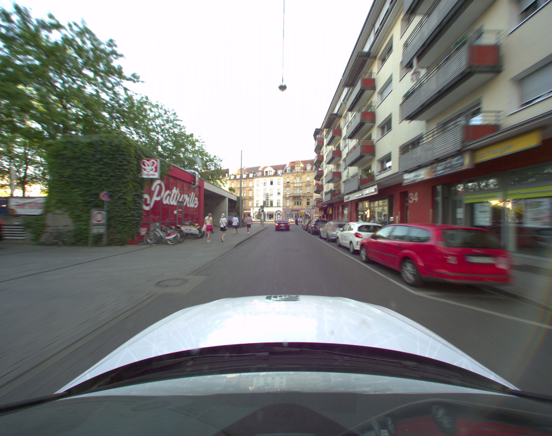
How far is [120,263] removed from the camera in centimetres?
708

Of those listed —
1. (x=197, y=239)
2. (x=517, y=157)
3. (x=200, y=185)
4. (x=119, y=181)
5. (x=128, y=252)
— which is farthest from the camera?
(x=200, y=185)

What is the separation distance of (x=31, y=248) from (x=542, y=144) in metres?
19.7

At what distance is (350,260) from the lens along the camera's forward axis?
7817mm

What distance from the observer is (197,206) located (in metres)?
18.9

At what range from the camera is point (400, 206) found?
13.7 metres

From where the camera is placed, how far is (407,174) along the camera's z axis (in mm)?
10821

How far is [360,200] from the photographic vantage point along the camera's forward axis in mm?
20641

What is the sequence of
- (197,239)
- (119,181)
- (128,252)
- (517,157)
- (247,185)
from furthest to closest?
(247,185)
(197,239)
(119,181)
(128,252)
(517,157)

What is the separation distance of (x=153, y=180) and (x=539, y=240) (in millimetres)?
19315

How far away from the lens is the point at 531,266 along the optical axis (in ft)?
21.0

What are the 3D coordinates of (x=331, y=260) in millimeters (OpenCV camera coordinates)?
(1930, 1605, 7708)

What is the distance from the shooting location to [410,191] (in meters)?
12.5

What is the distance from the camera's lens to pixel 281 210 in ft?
235

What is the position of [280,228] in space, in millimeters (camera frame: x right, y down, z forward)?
(56, 1344, 24947)

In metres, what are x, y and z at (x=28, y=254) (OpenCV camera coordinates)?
(-9.99, 1.47, 8.22)

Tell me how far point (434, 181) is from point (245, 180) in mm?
71725

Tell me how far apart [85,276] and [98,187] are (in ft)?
21.4

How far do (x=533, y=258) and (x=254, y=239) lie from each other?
1363 centimetres

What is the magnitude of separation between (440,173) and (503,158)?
1.80 meters

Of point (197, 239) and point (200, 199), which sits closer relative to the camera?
point (197, 239)

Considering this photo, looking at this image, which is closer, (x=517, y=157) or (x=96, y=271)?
(x=96, y=271)

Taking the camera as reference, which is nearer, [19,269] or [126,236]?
[19,269]
